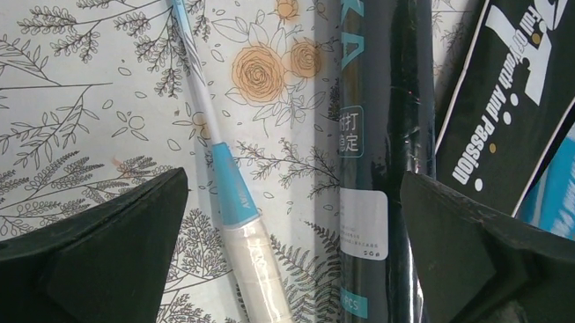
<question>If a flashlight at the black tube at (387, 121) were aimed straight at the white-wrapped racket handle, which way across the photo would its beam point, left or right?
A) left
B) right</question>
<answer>A</answer>
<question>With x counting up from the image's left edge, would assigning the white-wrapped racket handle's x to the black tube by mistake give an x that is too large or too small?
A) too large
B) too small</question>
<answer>B</answer>
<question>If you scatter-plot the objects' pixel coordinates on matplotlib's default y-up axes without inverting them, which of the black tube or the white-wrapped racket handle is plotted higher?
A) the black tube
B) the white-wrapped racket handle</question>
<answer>B</answer>
